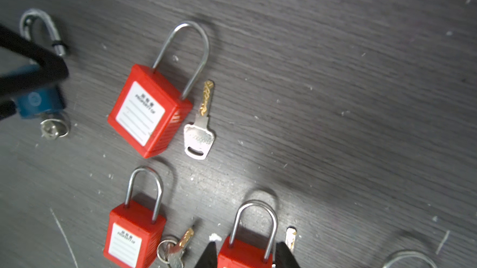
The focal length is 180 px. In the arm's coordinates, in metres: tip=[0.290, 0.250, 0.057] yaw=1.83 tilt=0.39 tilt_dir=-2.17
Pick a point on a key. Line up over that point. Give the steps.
Key: pixel (199, 137)
Where the gripper would land: (262, 208)
Gap right in the picture: about -0.047 m
Gap up in the picture: about 0.050 m
Picture right, in the arm's axes = (cos(yaw), sin(yaw)) = (cos(1.83), sin(1.83)) = (-0.256, 0.967)
Picture up, in the arm's axes = (-sin(yaw), cos(yaw)) = (-0.967, -0.256)
Move = gap right * picture right + gap up * picture up = -0.047 * (-0.256, 0.967) + 0.050 * (-0.967, -0.256) = (-0.036, -0.058) m
Target = tip + move = (0.290, 0.250) + (-0.036, -0.058) = (0.254, 0.192) m
Distance to move = sqrt((-0.036)^2 + (-0.058)^2) = 0.068 m
Lined up before the move (within 0.02 m)? 0.068 >= 0.02, so no
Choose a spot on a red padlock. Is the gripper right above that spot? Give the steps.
Red padlock: pixel (150, 110)
Where the gripper would land: (262, 208)
Gap right in the picture: about -0.069 m
Gap up in the picture: about 0.067 m
Picture right, in the arm's axes = (cos(yaw), sin(yaw)) = (cos(1.83), sin(1.83)) = (-0.256, 0.967)
Picture up, in the arm's axes = (-sin(yaw), cos(yaw)) = (-0.967, -0.256)
Move = gap right * picture right + gap up * picture up = -0.069 * (-0.256, 0.967) + 0.067 * (-0.967, -0.256) = (-0.047, -0.084) m
Target = tip + move = (0.290, 0.250) + (-0.047, -0.084) = (0.243, 0.166) m
Distance to move = sqrt((-0.047)^2 + (-0.084)^2) = 0.096 m
Lined up (within 0.02 m)? 0.096 >= 0.02, so no
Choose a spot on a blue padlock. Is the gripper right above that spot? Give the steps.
Blue padlock: pixel (42, 101)
Where the gripper would land: (262, 208)
Gap right in the picture: about -0.177 m
Gap up in the picture: about 0.075 m
Picture right, in the arm's axes = (cos(yaw), sin(yaw)) = (cos(1.83), sin(1.83)) = (-0.256, 0.967)
Picture up, in the arm's axes = (-sin(yaw), cos(yaw)) = (-0.967, -0.256)
Move = gap right * picture right + gap up * picture up = -0.177 * (-0.256, 0.967) + 0.075 * (-0.967, -0.256) = (-0.027, -0.190) m
Target = tip + move = (0.290, 0.250) + (-0.027, -0.190) = (0.263, 0.060) m
Distance to move = sqrt((-0.027)^2 + (-0.190)^2) = 0.192 m
Lined up (within 0.02 m)? 0.192 >= 0.02, so no
